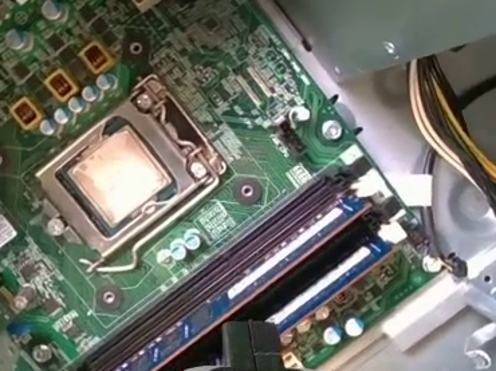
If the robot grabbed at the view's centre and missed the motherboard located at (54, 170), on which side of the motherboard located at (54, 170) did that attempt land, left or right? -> right
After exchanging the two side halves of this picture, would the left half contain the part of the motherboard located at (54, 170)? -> no
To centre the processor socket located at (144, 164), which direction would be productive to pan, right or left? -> left
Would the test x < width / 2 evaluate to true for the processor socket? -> yes
